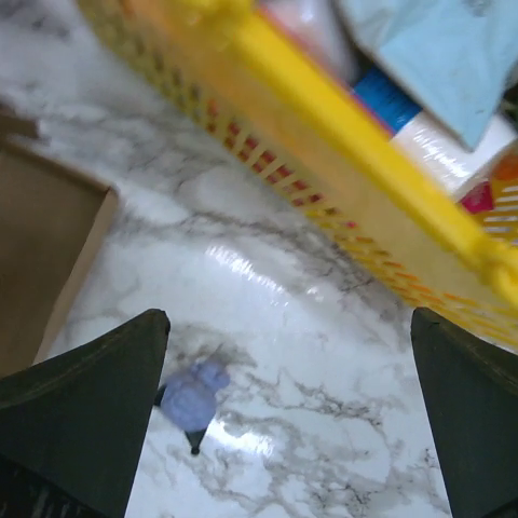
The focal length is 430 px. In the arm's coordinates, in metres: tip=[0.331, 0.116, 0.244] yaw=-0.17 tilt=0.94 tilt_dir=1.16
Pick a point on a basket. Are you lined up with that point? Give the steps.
Basket: at (214, 54)
Where the gripper would land if it went straight down: (214, 293)
Error right in the image ≈ -0.019 m
Error up in the image ≈ 0.118 m
Image right, in the arm's axes = (cos(yaw), sin(yaw)) = (cos(-0.17), sin(-0.17)) = (0.986, -0.169)
Image up, in the arm's axes = (-sin(yaw), cos(yaw)) = (0.169, 0.986)
Move = error right × image right + error up × image up = -0.019 × (0.986, -0.169) + 0.118 × (0.169, 0.986) = (0.001, 0.120) m
Target = tip + move = (0.331, 0.116) + (0.001, 0.120) = (0.332, 0.236) m
Distance to move = √(0.001² + 0.120²) = 0.120 m
Lined up (within 0.02 m)? 0.120 ≥ 0.02, so no
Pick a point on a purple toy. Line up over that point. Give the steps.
Purple toy: at (186, 398)
Where the gripper would land if it went straight down: (214, 293)
Error right in the image ≈ -0.027 m
Error up in the image ≈ -0.079 m
Image right, in the arm's axes = (cos(yaw), sin(yaw)) = (cos(-0.17), sin(-0.17)) = (0.986, -0.169)
Image up, in the arm's axes = (-sin(yaw), cos(yaw)) = (0.169, 0.986)
Move = error right × image right + error up × image up = -0.027 × (0.986, -0.169) + (-0.079) × (0.169, 0.986) = (-0.040, -0.073) m
Target = tip + move = (0.331, 0.116) + (-0.040, -0.073) = (0.291, 0.043) m
Distance to move = √((-0.040)² + (-0.073)²) = 0.083 m
Lined up before the move (within 0.02 m)? 0.083 ≥ 0.02, so no
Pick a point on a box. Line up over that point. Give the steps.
Box: at (35, 218)
Where the gripper would land if it went straight down: (214, 293)
Error right in the image ≈ -0.138 m
Error up in the image ≈ 0.061 m
Image right, in the arm's axes = (cos(yaw), sin(yaw)) = (cos(-0.17), sin(-0.17)) = (0.986, -0.169)
Image up, in the arm's axes = (-sin(yaw), cos(yaw)) = (0.169, 0.986)
Move = error right × image right + error up × image up = -0.138 × (0.986, -0.169) + 0.061 × (0.169, 0.986) = (-0.126, 0.083) m
Target = tip + move = (0.331, 0.116) + (-0.126, 0.083) = (0.205, 0.199) m
Distance to move = √((-0.126)² + 0.083²) = 0.151 m
Lined up before the move (within 0.02 m)? 0.151 ≥ 0.02, so no
